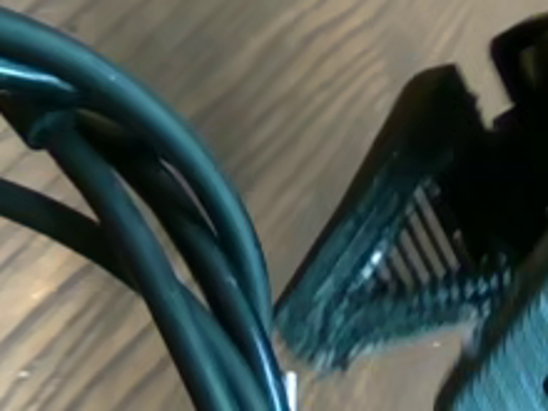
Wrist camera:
> what is distance of the surface at (x=240, y=83) to the camera
Tell me briefly.
Maybe 268mm.
> Find the distance between the surface at (x=439, y=377) and the camera. Answer in a sentence.
The depth is 317mm.
> Compute the depth of the surface at (x=215, y=372) in camera coordinates. Tell me briefly.
Somewhere near 81mm.
> distance the surface at (x=240, y=83) and the surface at (x=232, y=409)
Tell me briefly.
198mm
